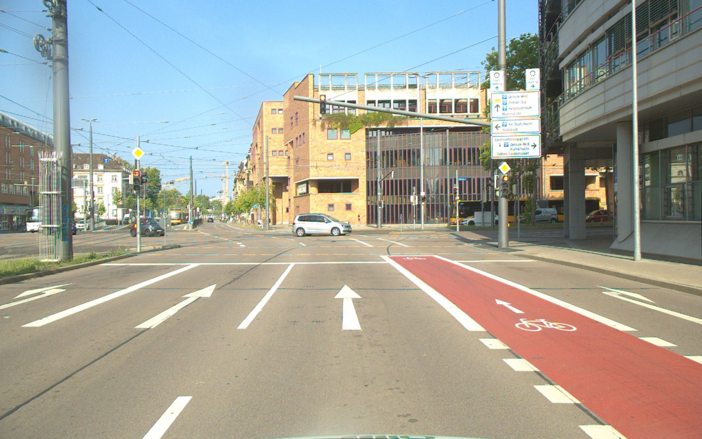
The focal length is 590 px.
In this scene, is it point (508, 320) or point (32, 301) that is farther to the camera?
point (32, 301)

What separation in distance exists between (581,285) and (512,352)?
6.65 meters

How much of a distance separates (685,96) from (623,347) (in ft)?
38.3

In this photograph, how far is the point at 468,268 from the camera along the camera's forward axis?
16509 mm

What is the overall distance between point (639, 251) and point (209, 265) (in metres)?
12.6

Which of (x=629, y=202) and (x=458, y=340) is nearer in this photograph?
(x=458, y=340)

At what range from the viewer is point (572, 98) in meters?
23.6

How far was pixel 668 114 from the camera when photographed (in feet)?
61.1

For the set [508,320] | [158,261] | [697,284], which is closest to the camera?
[508,320]

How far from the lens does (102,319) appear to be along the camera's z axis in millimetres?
8521

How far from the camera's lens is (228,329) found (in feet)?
25.9

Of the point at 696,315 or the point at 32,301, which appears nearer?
the point at 696,315

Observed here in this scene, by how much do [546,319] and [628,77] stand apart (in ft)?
41.7

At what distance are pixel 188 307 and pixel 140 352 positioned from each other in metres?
3.15

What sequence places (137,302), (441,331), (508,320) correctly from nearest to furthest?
(441,331), (508,320), (137,302)

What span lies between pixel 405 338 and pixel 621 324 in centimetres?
322

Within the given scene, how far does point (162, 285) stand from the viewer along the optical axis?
12.7 meters

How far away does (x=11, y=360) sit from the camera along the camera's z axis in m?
6.21

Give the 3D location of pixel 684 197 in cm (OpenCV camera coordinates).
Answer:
(992, -55, 1785)

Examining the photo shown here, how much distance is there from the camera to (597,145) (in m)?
29.1

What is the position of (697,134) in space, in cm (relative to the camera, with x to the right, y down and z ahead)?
(968, -220, 1677)

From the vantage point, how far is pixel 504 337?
741cm

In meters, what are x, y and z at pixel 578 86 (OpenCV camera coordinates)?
(9.94, -5.50, 26.45)
